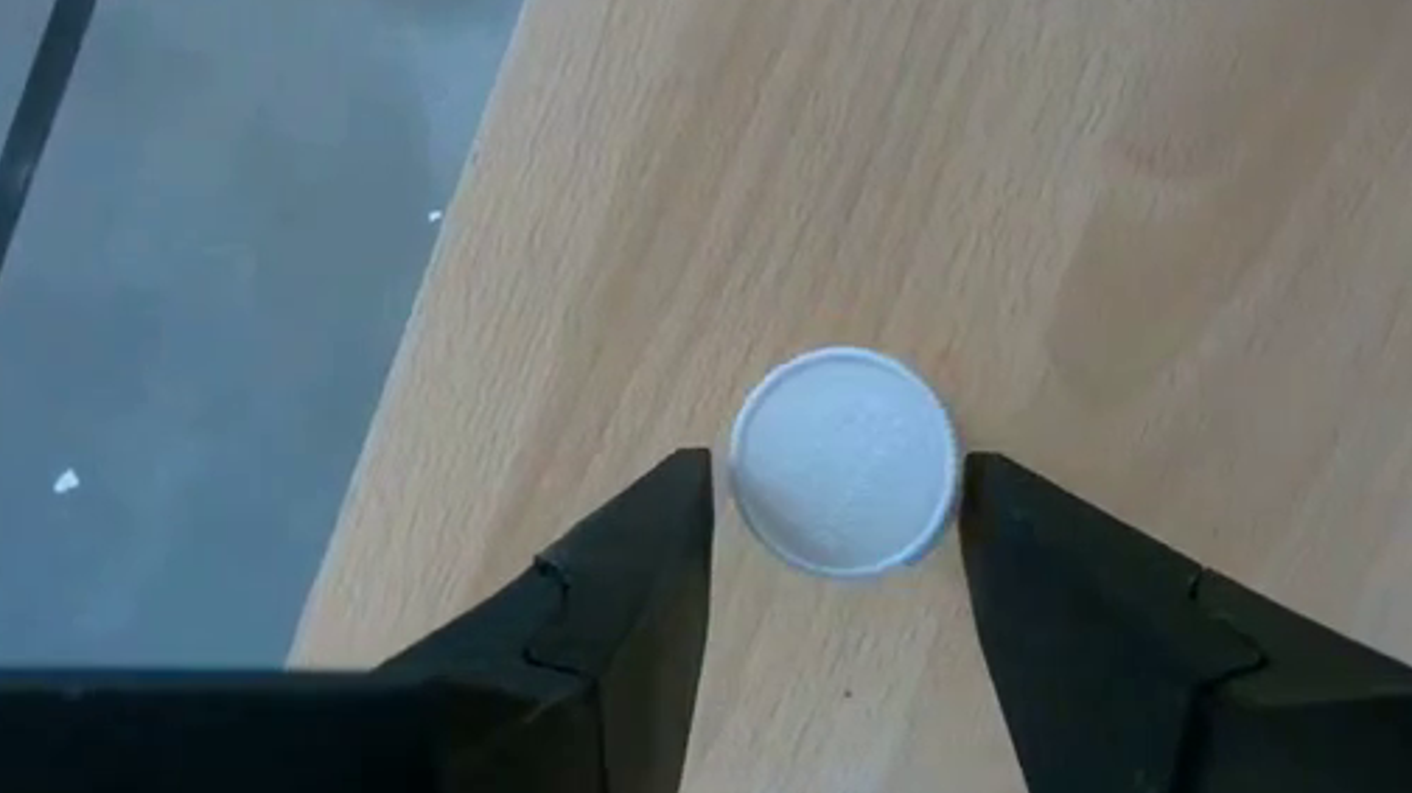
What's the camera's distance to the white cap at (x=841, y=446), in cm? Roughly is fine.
10 centimeters
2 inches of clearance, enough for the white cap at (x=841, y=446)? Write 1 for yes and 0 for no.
1
